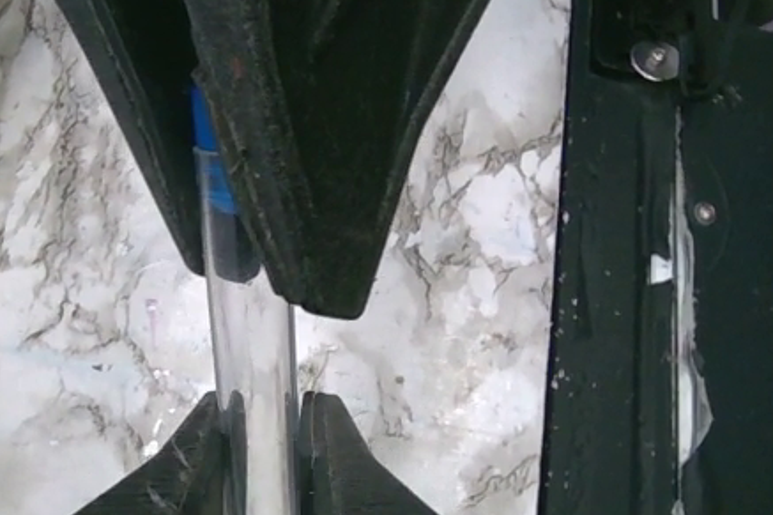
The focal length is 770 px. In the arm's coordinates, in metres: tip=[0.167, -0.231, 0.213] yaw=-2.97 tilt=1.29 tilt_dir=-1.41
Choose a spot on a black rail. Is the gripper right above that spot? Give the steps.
Black rail: at (614, 324)
Where the gripper would land: (273, 412)
Offset right in the image ~ 0.168 m
Offset up in the image ~ 0.106 m
Image right, in the arm's axes = (cos(yaw), sin(yaw)) = (cos(-2.97), sin(-2.97)) = (-0.985, -0.171)
Image up, in the arm's axes = (-sin(yaw), cos(yaw)) = (0.171, -0.985)
Move = offset right * image right + offset up * image up = 0.168 * (-0.985, -0.171) + 0.106 * (0.171, -0.985) = (-0.147, -0.133) m
Goal = tip + move = (0.167, -0.231) + (-0.147, -0.133) = (0.020, -0.364) m
Distance to move = sqrt((-0.147)**2 + (-0.133)**2) = 0.198 m
Lined up (within 0.02 m)? 0.198 >= 0.02, so no
